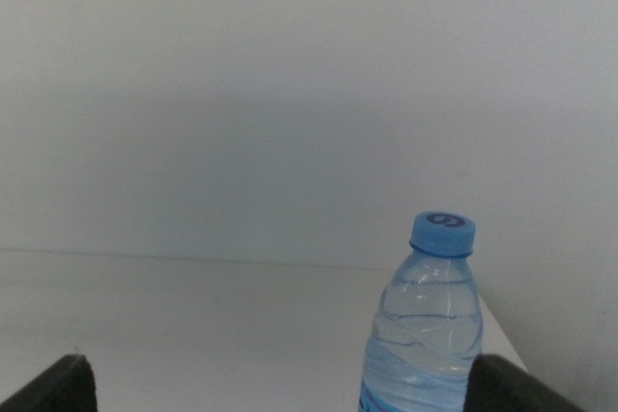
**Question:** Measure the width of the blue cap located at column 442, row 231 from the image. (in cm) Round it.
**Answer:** 3 centimetres

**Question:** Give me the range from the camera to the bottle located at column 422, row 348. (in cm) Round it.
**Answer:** 33 centimetres

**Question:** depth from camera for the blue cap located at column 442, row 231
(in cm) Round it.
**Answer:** 31 centimetres

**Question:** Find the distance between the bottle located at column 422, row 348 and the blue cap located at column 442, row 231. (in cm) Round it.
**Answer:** 7 centimetres

